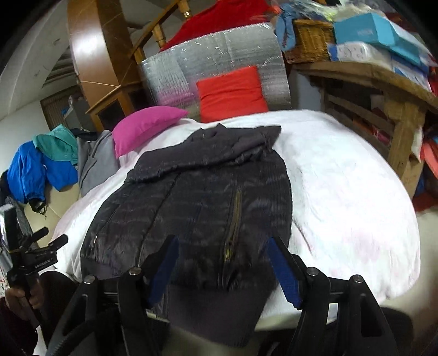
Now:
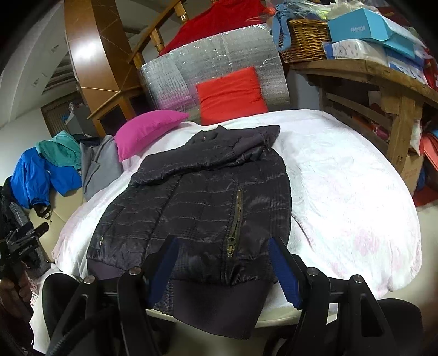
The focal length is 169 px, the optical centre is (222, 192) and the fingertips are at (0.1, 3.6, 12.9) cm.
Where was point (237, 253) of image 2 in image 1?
[234, 258]
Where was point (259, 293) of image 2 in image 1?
[258, 300]
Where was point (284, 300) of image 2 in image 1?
[282, 305]
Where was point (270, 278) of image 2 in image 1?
[269, 285]
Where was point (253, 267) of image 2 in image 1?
[251, 274]
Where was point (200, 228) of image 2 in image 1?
[197, 230]
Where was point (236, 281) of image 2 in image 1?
[233, 287]
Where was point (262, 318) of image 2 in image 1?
[260, 324]
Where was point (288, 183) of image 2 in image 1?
[289, 186]
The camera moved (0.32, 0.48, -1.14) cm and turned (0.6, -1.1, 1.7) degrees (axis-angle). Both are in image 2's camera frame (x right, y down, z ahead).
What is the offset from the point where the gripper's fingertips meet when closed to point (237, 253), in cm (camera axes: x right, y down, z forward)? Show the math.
In image 1: (234, 258)
Lens distortion: small
With the camera's turn undone = (234, 258) rotated by (-0.6, 1.1, -1.7) degrees = (239, 260)
Parallax in y = 260 − 253 = 7 px, too small to triangulate
Depth ≈ 22.4 cm
Right of the camera ≈ 2.1 cm
Down from the camera ≈ 8.5 cm
Offset = (right, down, depth) − fingertips = (2.1, 8.5, 22.4) − (0.1, 3.6, 12.9) = (2.0, 4.9, 9.5) cm
Between the fingers? no
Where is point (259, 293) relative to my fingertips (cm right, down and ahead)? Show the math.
In image 1: (258, 300)
Lens distortion: too large to triangulate
Depth ≈ 16.9 cm
Right of the camera ≈ 4.5 cm
Down from the camera ≈ 11.9 cm
Offset = (right, down, depth) − fingertips = (4.5, 11.9, 16.9) − (0.1, 3.6, 12.9) = (4.4, 8.3, 4.0) cm
Between the fingers? no
